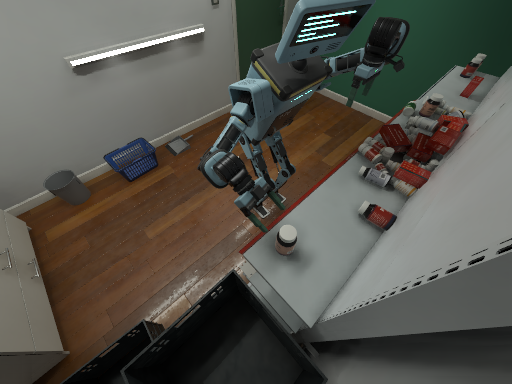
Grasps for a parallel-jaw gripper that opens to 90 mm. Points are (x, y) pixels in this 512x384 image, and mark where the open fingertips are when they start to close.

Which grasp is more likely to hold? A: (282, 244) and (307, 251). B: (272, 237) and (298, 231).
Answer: B

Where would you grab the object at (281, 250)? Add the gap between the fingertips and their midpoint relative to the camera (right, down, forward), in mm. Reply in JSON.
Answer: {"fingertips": [[274, 234], [298, 242]], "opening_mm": 80, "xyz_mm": [97, 148, 655]}

